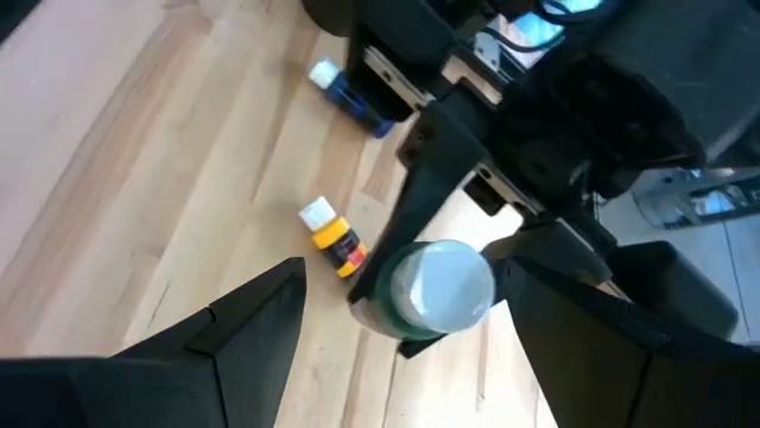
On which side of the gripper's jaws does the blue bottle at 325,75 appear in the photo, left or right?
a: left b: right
a
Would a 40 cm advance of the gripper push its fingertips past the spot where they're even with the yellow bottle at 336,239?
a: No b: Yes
b
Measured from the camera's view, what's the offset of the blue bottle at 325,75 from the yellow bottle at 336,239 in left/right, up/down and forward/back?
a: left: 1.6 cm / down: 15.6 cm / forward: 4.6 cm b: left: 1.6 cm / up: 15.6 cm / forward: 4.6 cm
b
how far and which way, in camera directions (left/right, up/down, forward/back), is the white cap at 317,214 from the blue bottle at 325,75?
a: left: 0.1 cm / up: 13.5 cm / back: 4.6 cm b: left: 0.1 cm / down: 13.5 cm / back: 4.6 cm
b
